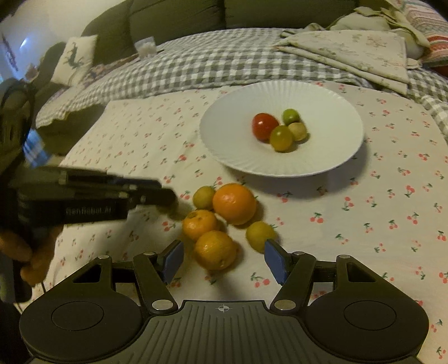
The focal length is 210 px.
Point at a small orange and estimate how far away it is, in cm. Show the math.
Location: (215, 249)
Endpoints: (201, 266), (230, 236)
Size in pixels = sqrt((230 - 201)**2 + (266 - 236)**2) = 42 px
Real size ~ 3.6 cm
Depth = focal length * real size / size in pixels = 210 * 3.6 / 42 = 18.0 cm
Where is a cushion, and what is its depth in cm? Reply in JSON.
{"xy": [74, 59], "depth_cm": 88.5}
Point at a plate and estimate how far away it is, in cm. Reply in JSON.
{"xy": [336, 112], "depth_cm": 24.4}
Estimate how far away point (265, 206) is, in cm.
21.5
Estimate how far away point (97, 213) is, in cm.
11.8
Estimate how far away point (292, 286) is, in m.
0.067
